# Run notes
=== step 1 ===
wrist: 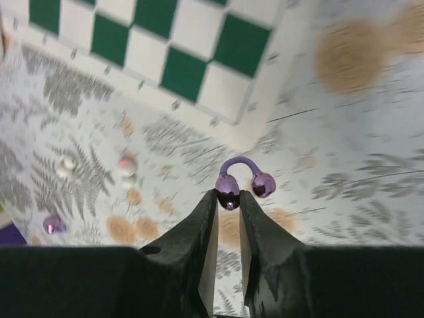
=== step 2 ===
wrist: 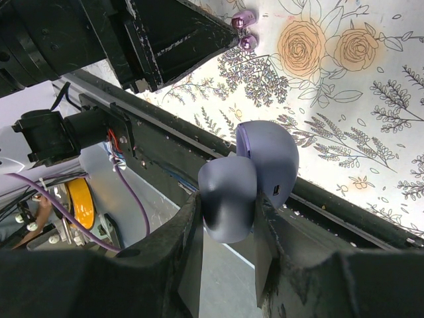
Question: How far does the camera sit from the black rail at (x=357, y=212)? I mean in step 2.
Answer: The depth is 22.2 cm.

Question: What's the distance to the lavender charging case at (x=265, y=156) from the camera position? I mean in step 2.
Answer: I'd estimate 12.8 cm.

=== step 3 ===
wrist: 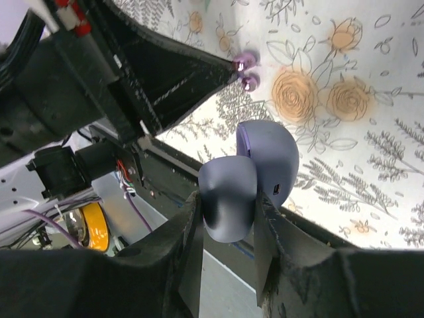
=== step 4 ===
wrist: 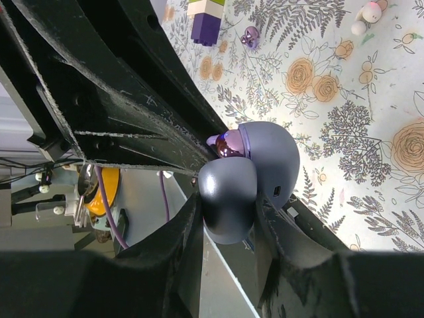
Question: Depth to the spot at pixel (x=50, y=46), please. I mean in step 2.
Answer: 17.5 cm or so.

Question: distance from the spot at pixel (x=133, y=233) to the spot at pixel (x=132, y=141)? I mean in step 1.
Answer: Close to 11.3 cm.

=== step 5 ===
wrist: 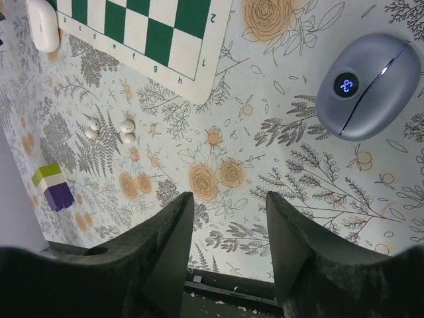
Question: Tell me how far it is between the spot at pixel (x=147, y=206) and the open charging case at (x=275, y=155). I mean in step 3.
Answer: Around 46.6 cm.

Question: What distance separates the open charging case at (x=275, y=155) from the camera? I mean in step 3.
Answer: I'd estimate 12.9 cm.

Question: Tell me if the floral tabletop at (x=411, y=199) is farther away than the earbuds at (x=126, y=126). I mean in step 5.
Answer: No.

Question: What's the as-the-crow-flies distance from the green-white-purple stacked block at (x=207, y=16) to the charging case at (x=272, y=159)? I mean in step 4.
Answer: Somewhere around 38.4 cm.

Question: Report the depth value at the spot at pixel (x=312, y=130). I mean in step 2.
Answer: Its depth is about 22.6 cm.

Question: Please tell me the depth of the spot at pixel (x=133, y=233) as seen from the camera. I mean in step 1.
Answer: The spot at pixel (x=133, y=233) sits about 32.9 cm away.

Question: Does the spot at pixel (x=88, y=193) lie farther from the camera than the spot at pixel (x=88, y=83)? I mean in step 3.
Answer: Yes.

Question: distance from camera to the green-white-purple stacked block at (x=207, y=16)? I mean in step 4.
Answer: About 44.3 cm from the camera.

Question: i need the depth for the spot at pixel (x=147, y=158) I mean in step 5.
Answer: The depth is 35.5 cm.

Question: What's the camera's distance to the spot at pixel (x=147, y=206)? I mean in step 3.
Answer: I'd say 56.0 cm.

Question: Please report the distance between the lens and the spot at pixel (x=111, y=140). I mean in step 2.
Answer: I'd estimate 55.4 cm.

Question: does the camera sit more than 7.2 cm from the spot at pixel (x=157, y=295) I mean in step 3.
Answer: No.

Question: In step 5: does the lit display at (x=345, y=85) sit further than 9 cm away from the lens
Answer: Yes.

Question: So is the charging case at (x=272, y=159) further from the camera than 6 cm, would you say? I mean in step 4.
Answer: Yes.

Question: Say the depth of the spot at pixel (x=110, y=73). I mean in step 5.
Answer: Close to 35.7 cm.

